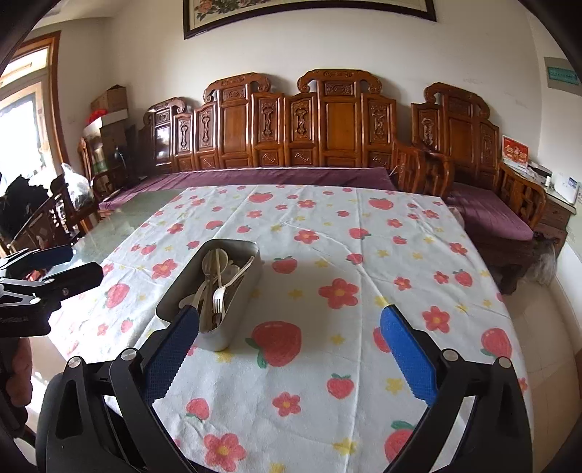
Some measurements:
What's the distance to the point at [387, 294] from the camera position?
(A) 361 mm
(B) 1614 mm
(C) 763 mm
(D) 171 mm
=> (A) 361 mm
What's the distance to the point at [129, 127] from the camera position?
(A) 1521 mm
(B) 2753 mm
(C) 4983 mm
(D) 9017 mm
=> (A) 1521 mm
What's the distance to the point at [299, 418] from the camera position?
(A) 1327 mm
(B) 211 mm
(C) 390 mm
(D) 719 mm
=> (B) 211 mm
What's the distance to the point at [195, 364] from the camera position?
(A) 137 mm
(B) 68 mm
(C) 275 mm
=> (C) 275 mm
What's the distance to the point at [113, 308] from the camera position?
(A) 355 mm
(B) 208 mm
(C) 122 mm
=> (A) 355 mm
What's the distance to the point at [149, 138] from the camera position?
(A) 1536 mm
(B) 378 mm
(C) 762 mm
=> (A) 1536 mm
